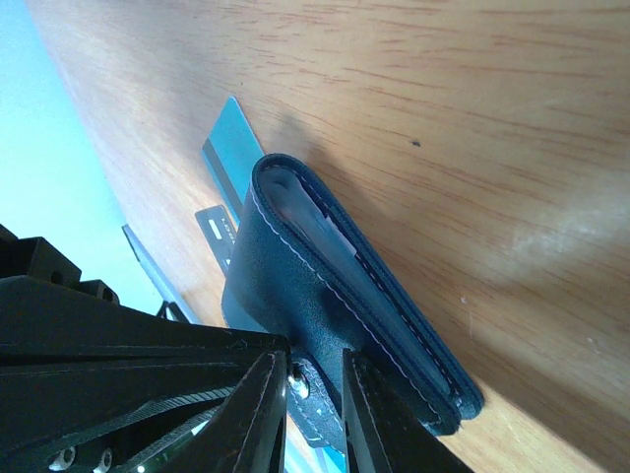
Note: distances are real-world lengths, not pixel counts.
Can you estimate how far the spot at pixel column 227, row 371 is from the spot at pixel column 259, row 386? Tell me briefly.
=> Straight line: 1.4 in.
Can you estimate how far the spot at pixel column 525, row 82 is from the spot at pixel column 569, row 397? Tell me briefly.
=> Straight line: 2.1 in.
Can you estimate how far the spot at pixel column 280, row 118 is from the spot at pixel column 385, row 263? Tell me briefly.
=> Straight line: 1.8 in.
Range to the spot at pixel column 525, row 82? Tell me briefly.
=> It's 1.9 in away.
